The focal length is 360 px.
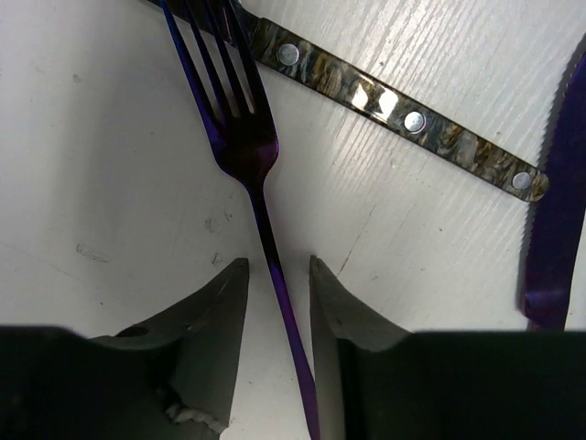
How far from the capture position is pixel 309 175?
0.134 meters

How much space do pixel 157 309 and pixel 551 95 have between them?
175 millimetres

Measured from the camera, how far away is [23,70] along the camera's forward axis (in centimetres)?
11.8

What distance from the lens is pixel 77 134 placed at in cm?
12.7

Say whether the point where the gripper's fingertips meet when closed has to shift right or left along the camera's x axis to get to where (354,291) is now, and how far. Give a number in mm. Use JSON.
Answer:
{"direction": "right", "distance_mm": 33}

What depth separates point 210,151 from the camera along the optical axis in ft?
0.425

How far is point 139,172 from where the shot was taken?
133 mm

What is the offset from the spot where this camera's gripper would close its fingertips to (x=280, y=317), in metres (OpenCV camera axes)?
(0.001, 0.025, 0.012)

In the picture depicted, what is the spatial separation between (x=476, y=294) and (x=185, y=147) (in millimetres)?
136

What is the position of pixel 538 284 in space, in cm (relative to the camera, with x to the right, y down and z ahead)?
(10.3, 2.5, 14.9)

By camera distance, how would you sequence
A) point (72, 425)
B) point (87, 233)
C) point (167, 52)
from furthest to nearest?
point (87, 233), point (167, 52), point (72, 425)

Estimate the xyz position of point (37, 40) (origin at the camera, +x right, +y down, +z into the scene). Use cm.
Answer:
(-8.2, -5.9, 11.4)

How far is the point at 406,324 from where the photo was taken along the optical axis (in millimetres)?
164

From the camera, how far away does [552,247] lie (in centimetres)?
14.3

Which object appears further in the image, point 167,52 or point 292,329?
point 292,329

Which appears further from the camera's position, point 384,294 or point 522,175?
point 384,294

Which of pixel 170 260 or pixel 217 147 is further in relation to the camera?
pixel 170 260

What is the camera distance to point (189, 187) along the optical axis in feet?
0.444

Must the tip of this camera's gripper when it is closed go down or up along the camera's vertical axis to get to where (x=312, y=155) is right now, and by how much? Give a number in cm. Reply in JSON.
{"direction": "up", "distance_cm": 4.2}

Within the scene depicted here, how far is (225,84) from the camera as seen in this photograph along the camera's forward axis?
4.68 inches

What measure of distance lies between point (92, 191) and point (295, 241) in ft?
0.263

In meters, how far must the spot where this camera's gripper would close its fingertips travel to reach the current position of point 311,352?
0.051

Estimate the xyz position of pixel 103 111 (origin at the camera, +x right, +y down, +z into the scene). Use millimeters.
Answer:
(-66, -40, 124)

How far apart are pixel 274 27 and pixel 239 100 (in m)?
0.025

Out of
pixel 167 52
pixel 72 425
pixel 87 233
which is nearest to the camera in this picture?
pixel 72 425

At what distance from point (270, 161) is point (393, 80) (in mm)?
50

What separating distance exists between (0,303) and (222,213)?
4.40 inches
